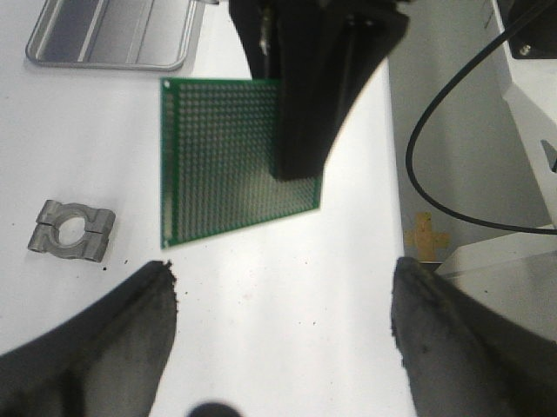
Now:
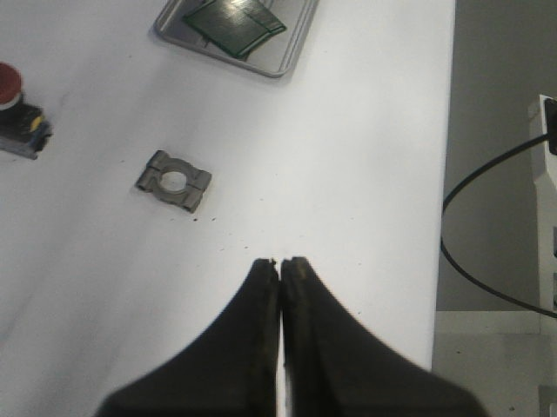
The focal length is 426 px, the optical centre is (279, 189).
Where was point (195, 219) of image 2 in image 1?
[104, 268]
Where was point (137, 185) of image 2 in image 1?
[29, 249]
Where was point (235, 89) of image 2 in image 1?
[130, 98]
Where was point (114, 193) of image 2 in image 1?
[8, 263]
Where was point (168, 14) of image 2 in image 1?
[40, 35]
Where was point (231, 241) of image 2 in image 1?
hidden
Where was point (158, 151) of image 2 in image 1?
[47, 201]
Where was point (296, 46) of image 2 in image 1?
[193, 25]
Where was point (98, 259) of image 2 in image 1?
[2, 346]
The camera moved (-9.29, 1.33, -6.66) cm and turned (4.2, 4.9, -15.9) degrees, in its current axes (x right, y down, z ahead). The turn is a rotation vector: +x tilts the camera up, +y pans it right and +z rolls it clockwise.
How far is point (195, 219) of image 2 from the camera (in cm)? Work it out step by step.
Match in image 1: (104, 268)
Lens distortion: small
Corrected for the turn = (104, 268) rotated by (-4.2, -4.9, 15.9) degrees = (37, 245)
Parallax in x = 37 - 195 = -158 px
Pixels from centre = 37 - 279 = -242 px
Depth = (focal length * move right - pixels from centre * move ahead) / parallax = (426 * (-9.29) - (-242) * (-6.66)) / (-158) = (-3957.54 - 1611.72) / (-158) = -5569.26 / (-158) = 35.2 cm
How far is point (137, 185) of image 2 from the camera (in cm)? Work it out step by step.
Match in image 1: (29, 249)
Lens distortion: small
Corrected for the turn = (29, 249) rotated by (-4.2, -4.9, 15.9) degrees = (-36, 204)
Parallax in x = -36 - 137 = -173 px
Pixels from centre = -36 - 279 = -315 px
Depth = (focal length * move right - pixels from centre * move ahead) / parallax = (426 * (-9.29) - (-315) * (-6.66)) / (-173) = (-3957.54 - 2097.9) / (-173) = -6055.44 / (-173) = 35.0 cm
